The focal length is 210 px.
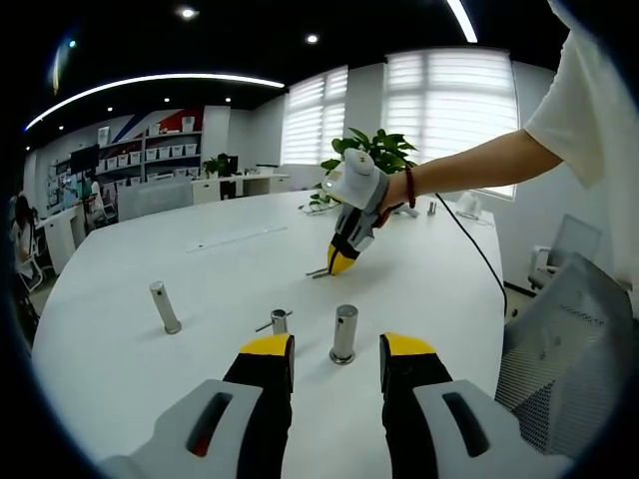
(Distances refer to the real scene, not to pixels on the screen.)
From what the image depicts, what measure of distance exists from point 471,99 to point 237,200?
2560mm

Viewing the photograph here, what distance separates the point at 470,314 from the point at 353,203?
247 mm

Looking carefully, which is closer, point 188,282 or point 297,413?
point 297,413

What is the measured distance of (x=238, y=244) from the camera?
0.46 m

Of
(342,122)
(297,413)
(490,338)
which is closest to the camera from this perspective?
(297,413)

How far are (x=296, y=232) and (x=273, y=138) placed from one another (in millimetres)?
4507

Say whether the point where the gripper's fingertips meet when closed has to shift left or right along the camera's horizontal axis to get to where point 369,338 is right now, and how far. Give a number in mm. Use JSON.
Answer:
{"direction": "right", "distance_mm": 38}

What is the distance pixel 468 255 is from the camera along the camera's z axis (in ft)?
1.61

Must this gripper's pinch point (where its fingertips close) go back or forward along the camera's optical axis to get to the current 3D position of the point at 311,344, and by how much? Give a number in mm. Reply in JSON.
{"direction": "forward", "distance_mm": 98}

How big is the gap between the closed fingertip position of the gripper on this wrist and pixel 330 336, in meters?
0.12

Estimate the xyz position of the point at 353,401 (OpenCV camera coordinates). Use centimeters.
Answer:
(1.7, 14.0, 14.9)

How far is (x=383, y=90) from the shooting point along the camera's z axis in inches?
89.10

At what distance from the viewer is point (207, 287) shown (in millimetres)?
289

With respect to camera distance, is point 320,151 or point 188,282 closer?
point 188,282

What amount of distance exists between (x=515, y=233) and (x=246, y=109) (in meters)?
6.33

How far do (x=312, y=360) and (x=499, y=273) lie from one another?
1.539ft

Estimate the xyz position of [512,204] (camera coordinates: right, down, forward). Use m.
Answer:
(1.840, -0.407, 1.577)

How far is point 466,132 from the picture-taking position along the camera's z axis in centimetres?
176.6

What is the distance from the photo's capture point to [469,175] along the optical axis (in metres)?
0.23

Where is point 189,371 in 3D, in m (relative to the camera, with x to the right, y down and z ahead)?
(-0.147, 0.130, 0.147)

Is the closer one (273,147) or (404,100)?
(404,100)

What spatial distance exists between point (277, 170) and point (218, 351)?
4432 mm

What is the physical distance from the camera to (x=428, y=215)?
0.96m

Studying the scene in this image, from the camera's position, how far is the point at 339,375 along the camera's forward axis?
0.18m

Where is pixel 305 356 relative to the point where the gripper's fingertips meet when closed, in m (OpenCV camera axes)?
(-0.034, 0.060, 0.081)

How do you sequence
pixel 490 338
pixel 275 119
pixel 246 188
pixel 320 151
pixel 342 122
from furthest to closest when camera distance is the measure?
1. pixel 275 119
2. pixel 246 188
3. pixel 320 151
4. pixel 342 122
5. pixel 490 338

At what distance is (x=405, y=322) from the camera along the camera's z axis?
0.838 ft
